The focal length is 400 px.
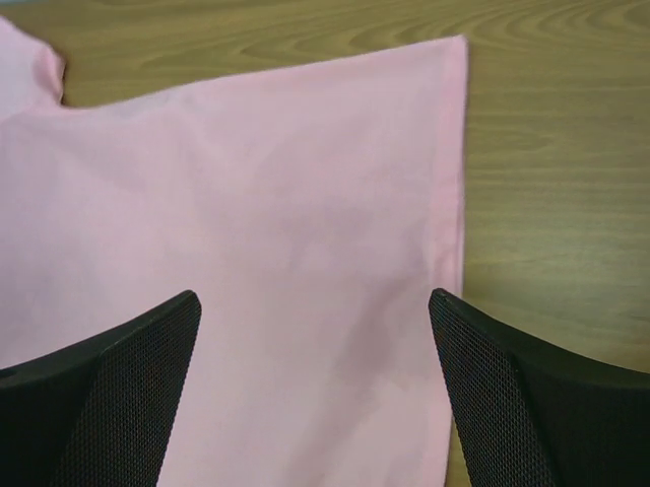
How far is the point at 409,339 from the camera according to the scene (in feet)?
0.92

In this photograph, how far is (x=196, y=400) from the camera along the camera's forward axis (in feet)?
1.08

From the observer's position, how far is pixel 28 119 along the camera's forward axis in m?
0.39

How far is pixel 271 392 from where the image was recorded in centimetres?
31.0

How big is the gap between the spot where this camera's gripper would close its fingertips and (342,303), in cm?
14.7

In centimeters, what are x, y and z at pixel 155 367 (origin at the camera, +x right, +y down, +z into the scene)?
(-4.8, 3.4, 11.1)

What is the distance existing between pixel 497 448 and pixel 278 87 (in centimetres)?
28.7

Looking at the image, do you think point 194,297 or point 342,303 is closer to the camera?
point 194,297

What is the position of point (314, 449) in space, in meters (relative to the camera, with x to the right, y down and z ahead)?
(-0.010, 0.155, 0.300)

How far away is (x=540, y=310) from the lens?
0.835ft

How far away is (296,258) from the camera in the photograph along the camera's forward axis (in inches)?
11.99

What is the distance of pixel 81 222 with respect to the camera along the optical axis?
36.8 centimetres

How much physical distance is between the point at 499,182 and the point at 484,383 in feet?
0.65

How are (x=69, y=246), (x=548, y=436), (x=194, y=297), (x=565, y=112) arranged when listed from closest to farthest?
(x=548, y=436) < (x=194, y=297) < (x=565, y=112) < (x=69, y=246)

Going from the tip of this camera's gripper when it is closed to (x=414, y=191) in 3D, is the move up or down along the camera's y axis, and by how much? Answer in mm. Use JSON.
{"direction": "up", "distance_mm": 58}

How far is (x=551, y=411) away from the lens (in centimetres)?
6.8

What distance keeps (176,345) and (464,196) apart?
21.1cm

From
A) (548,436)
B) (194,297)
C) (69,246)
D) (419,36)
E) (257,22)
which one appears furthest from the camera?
(69,246)

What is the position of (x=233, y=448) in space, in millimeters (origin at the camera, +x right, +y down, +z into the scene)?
(-77, 165, 320)

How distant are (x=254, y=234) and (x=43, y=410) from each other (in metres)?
0.25

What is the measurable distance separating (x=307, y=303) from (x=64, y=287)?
245mm

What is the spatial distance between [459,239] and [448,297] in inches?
5.88

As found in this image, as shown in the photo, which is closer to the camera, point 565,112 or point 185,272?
point 565,112

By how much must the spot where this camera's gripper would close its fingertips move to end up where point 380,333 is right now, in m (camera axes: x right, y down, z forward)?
(0.044, 0.043, 0.136)

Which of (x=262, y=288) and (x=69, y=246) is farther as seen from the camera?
(x=69, y=246)

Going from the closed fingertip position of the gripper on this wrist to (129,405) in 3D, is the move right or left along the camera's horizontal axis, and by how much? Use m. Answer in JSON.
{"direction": "left", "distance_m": 0.043}

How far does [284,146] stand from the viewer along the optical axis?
12.11 inches
